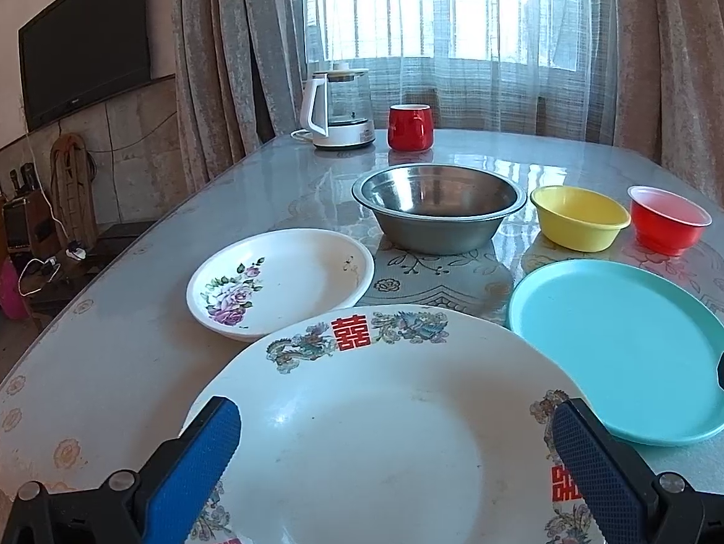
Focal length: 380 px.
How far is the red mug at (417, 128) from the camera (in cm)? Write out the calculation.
Real size ≈ 8.9 cm
Opposite edges: (387, 128), (434, 128)
Size in pixels = 434 − 387 = 47 px
Depth = focal length × real size / size in pixels = 380 × 8.9 / 47 = 72.0 cm
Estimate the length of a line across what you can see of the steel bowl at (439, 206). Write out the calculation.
Real size ≈ 13.7 cm
Opposite edges: (358, 203), (511, 215)
Size in pixels = √((511 − 358)² + (215 − 203)²) = 153 px
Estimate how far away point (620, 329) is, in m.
0.259
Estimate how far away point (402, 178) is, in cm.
42.7
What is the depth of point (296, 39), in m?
1.005
